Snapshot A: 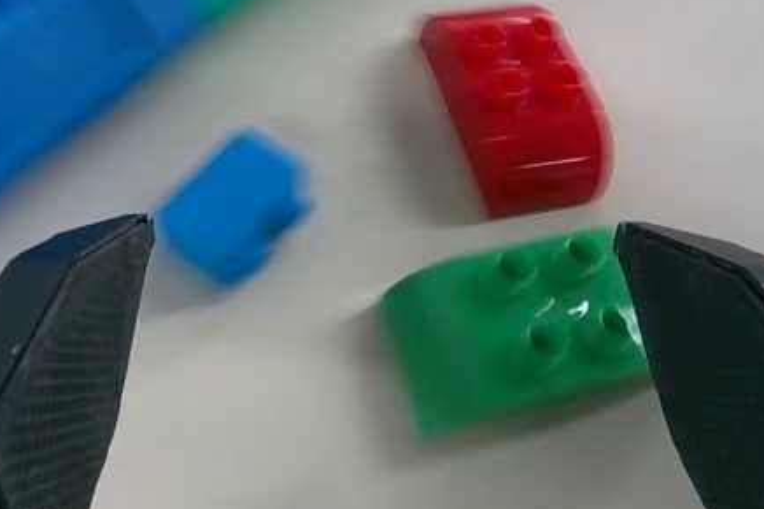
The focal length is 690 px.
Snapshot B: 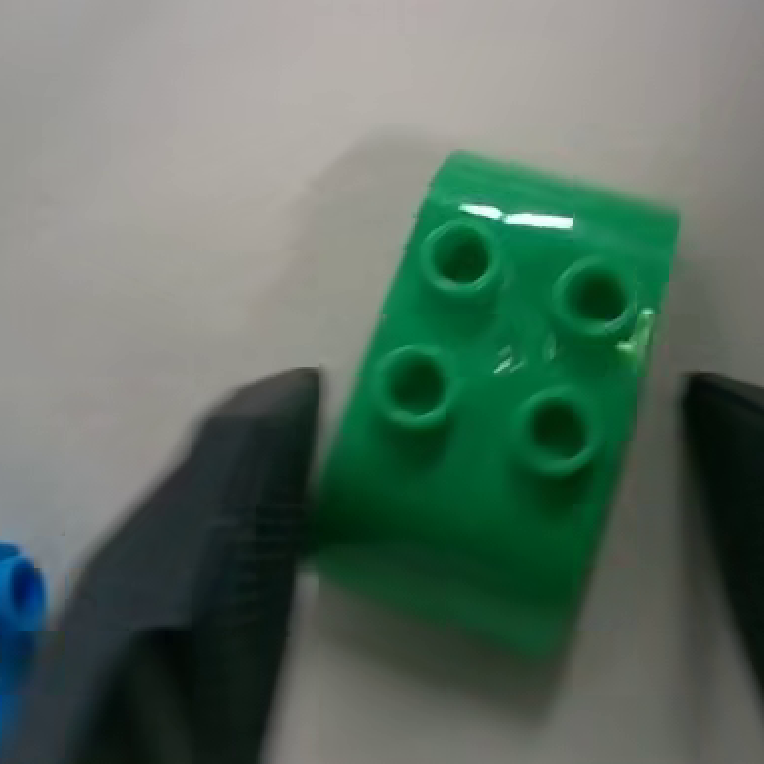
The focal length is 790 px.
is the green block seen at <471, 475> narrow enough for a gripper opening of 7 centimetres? Yes
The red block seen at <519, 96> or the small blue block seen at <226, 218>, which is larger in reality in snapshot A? The red block
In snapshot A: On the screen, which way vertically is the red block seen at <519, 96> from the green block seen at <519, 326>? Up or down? Up
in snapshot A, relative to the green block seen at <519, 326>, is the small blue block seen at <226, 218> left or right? Left
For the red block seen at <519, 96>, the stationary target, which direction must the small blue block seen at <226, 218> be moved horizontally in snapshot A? Right
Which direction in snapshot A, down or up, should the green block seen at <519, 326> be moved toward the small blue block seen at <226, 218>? Up
